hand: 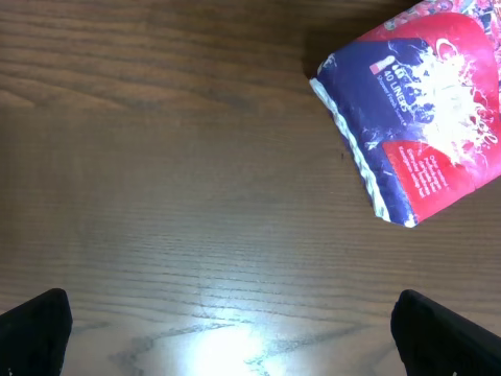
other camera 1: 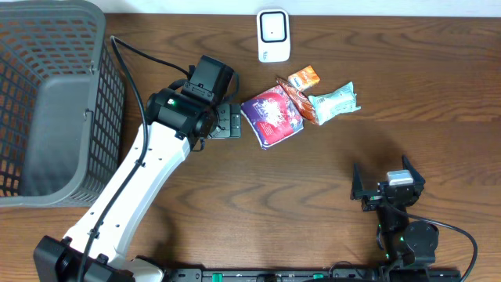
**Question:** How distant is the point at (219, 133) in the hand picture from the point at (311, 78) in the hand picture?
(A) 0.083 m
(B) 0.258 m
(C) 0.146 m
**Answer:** A

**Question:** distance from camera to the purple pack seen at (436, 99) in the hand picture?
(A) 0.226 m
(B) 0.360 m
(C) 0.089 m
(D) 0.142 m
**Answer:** A

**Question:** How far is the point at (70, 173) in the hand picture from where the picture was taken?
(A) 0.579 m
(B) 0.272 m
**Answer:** B

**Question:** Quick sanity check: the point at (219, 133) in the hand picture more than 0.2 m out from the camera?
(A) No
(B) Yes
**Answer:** B

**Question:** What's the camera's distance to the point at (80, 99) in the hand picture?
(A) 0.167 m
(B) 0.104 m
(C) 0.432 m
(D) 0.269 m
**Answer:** D

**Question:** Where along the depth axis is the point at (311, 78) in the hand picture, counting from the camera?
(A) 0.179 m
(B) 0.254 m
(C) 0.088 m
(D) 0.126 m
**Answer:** B

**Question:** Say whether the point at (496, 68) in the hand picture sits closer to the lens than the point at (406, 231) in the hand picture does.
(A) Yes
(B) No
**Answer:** A

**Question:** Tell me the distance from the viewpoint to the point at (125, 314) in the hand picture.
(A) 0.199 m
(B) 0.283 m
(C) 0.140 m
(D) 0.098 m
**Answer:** B

